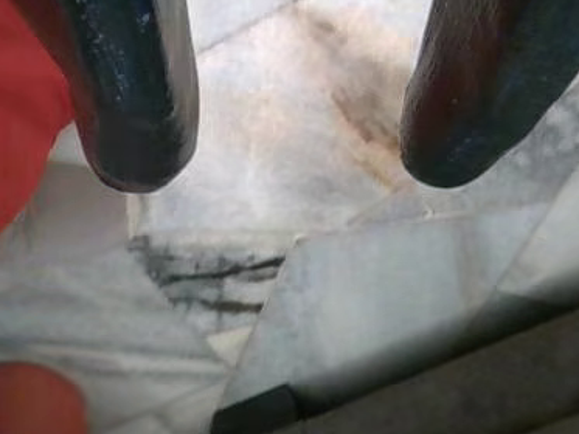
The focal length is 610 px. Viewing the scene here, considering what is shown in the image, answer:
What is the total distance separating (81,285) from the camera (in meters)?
0.772

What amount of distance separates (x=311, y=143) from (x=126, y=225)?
0.227 meters

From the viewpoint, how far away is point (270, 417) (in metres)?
0.866

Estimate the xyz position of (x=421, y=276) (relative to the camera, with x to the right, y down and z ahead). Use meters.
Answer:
(0.171, 0.077, 0.824)

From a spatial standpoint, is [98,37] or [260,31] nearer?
[98,37]

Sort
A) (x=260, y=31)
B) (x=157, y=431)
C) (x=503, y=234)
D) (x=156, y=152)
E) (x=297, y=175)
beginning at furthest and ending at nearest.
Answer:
(x=157, y=431) > (x=503, y=234) > (x=297, y=175) > (x=260, y=31) > (x=156, y=152)

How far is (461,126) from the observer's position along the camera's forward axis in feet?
0.272

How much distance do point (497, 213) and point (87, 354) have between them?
0.569 m

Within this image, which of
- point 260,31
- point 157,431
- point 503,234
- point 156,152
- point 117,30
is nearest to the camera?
point 117,30

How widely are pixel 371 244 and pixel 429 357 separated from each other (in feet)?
0.761

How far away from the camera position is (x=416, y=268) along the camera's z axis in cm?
81.6

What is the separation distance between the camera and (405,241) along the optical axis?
2.586ft

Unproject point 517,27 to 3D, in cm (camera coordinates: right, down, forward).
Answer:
(2.3, -1.9, 6.3)

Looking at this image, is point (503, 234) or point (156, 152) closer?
point (156, 152)

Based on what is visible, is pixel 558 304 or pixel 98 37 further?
pixel 558 304

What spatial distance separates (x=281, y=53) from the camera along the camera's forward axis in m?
0.625

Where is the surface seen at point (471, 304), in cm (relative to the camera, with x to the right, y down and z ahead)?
(24.6, 11.8, 86.5)

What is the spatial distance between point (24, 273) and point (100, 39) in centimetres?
77.0

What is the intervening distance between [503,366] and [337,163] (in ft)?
1.034

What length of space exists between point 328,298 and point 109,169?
2.463 ft

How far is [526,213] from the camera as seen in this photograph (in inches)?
31.06

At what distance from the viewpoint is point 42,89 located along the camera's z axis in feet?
1.630

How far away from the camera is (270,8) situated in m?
0.597
